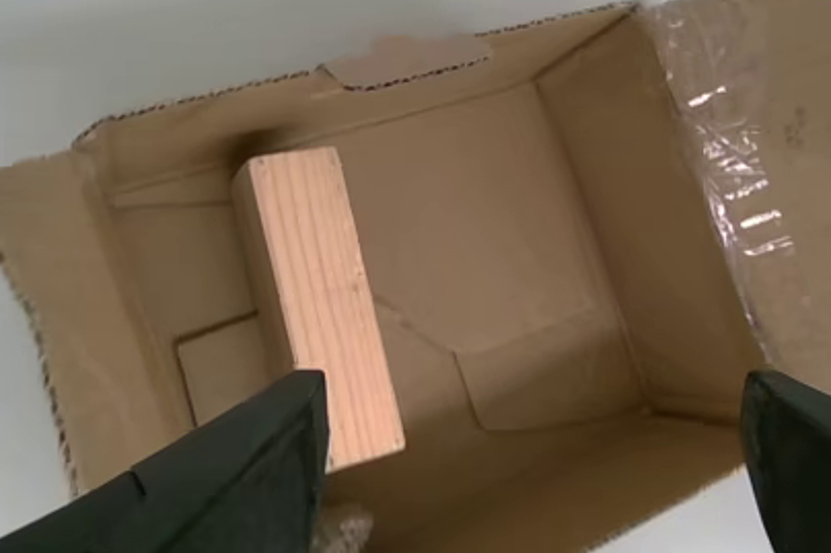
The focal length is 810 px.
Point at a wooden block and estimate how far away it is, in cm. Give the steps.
Location: (291, 194)
Edges: (279, 154), (352, 462)
Size in pixels = √((352 − 279)² + (462 − 154)²) = 317 px
Actual size ≈ 12.3 cm
Depth = focal length × actual size / size in pixels = 810 × 12.3 / 317 = 31.4 cm
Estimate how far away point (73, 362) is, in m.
0.19
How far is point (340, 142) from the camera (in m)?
0.39
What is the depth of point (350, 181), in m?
0.39
